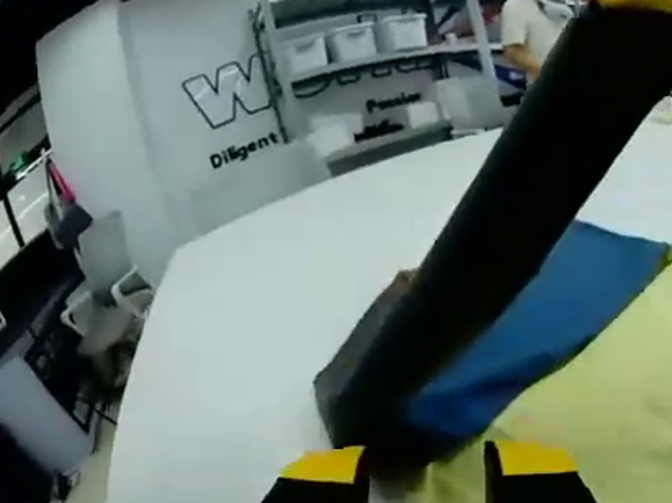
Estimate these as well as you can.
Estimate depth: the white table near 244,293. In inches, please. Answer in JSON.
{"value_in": 18.9}

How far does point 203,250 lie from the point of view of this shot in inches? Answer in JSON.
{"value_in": 31.7}

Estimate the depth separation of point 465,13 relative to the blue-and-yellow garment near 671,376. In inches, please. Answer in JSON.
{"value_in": 92.9}

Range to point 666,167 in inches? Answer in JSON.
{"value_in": 17.1}

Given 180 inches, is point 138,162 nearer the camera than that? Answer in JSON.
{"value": true}

